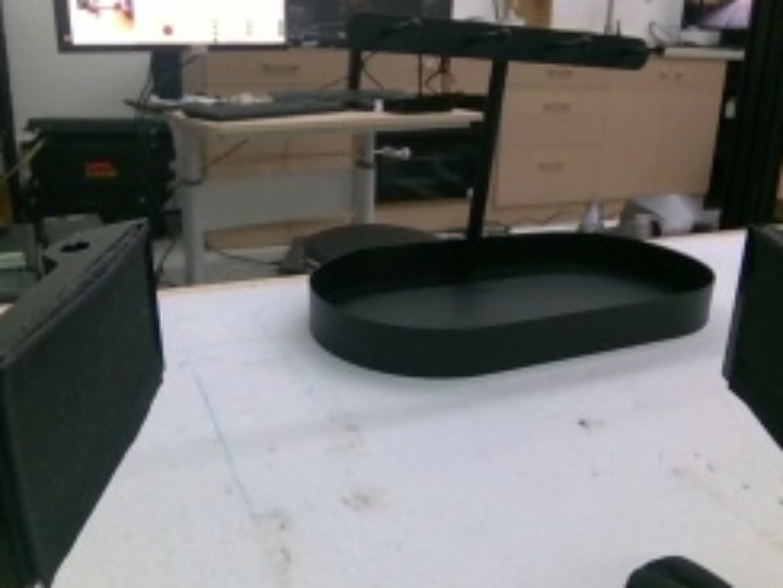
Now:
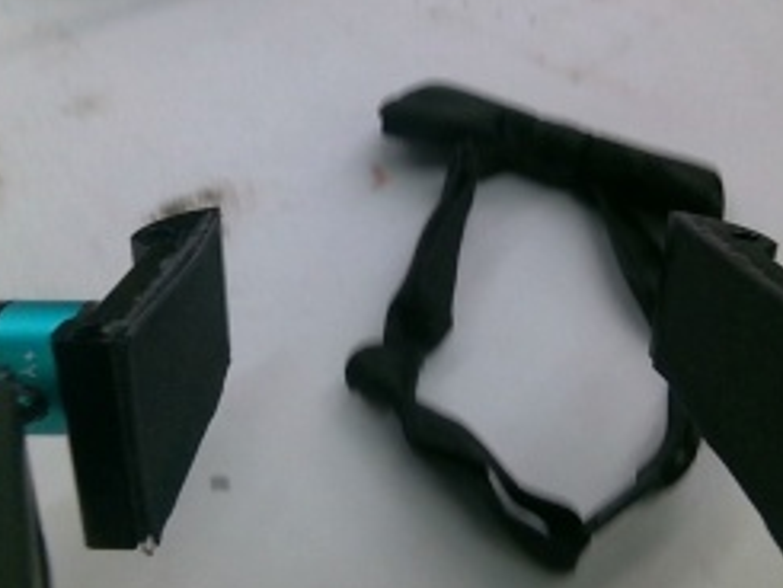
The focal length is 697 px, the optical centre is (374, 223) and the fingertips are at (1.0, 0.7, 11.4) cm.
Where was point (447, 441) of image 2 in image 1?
out of view
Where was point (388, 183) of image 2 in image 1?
out of view
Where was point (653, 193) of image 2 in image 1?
out of view
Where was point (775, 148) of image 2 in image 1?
out of view
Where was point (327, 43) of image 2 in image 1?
[574, 485]
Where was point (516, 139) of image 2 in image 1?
out of view
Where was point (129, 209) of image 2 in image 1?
out of view
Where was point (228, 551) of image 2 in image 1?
out of view
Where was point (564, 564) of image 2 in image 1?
out of view
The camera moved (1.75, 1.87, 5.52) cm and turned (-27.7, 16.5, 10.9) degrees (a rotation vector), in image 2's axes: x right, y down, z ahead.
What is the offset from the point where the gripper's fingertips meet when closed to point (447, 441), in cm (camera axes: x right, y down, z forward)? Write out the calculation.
In image 1: out of view, so can't triangulate
Estimated depth ≈ 13.9 cm
Right of the camera = (x - centre x) · depth / focal length = (447 - 374) · 13.9 / 697 = 1.5 cm
Down from the camera = (y - centre y) · depth / focal length = (441 - 223) · 13.9 / 697 = 4.3 cm
From the fingertips = (right, down, depth) - fingertips = (1.5, 4.3, 13.9) - (1.0, 0.7, 11.4) = (0.5, 3.6, 2.5) cm
If I closed now, would that point be between the fingertips? no
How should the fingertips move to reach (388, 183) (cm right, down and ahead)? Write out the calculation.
In image 1: out of view, so can't triangulate
Estimated depth ≈ 20.7 cm
Right of the camera = (x - centre x) · depth / focal length = (388 - 374) · 20.7 / 697 = 0.4 cm
Down from the camera = (y - centre y) · depth / focal length = (183 - 223) · 20.7 / 697 = -1.2 cm
From the fingertips = (right, down, depth) - fingertips = (0.4, -1.2, 20.7) - (1.0, 0.7, 11.4) = (-0.6, -1.9, 9.3) cm
If I closed now, would that point be between the fingertips? no
